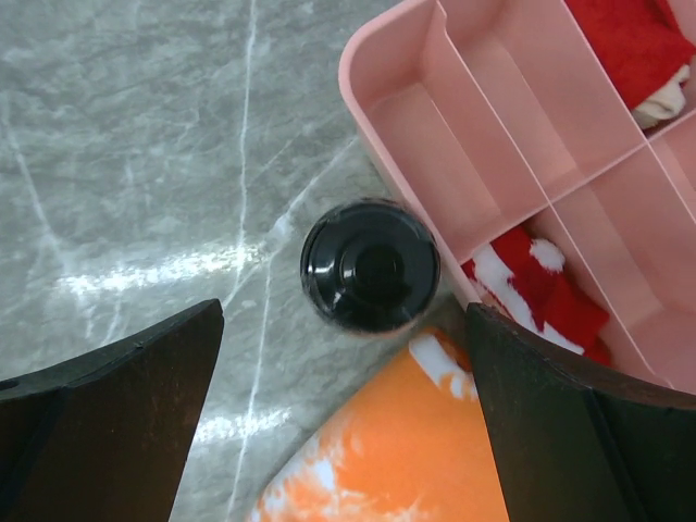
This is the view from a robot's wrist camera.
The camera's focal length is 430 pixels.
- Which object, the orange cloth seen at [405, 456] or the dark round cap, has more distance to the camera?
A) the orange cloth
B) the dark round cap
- A)
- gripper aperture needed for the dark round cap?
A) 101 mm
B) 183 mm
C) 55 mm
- C)
